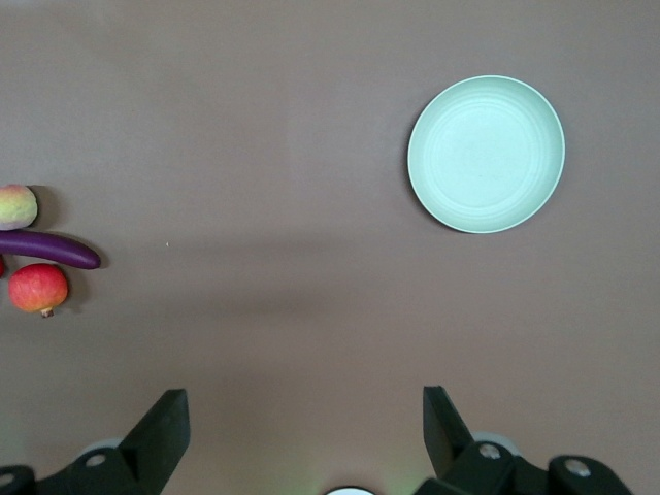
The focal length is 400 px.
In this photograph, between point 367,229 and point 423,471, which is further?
point 423,471

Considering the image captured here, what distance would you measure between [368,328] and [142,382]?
407mm

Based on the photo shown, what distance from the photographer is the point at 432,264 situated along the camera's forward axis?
2.057ft

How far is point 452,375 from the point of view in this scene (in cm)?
65.7

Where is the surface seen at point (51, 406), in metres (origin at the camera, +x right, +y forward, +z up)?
(-0.510, 0.715, -0.286)

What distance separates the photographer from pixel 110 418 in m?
0.711

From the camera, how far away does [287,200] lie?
0.625 metres

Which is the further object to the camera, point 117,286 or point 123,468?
point 117,286

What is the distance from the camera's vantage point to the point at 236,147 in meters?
0.616

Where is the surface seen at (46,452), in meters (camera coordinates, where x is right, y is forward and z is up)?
(-0.528, 0.732, -0.376)

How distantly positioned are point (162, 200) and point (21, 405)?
0.473 meters

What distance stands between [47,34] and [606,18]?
81.9cm

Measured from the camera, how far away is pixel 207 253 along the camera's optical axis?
0.648 m

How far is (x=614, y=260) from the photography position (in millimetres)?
608

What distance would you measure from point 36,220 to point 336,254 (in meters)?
0.503

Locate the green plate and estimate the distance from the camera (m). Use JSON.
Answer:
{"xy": [486, 154], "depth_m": 0.590}

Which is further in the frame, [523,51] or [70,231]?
[70,231]

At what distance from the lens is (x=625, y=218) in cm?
59.6
